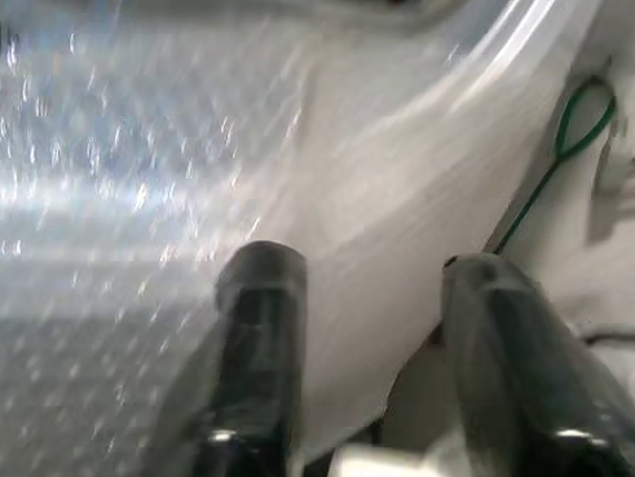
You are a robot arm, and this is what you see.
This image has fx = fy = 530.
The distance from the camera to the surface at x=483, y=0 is 276 millimetres.
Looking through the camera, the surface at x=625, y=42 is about 363 millimetres away.
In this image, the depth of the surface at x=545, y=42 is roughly 285 millimetres.
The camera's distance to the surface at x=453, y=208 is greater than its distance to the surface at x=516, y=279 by 227 millimetres.
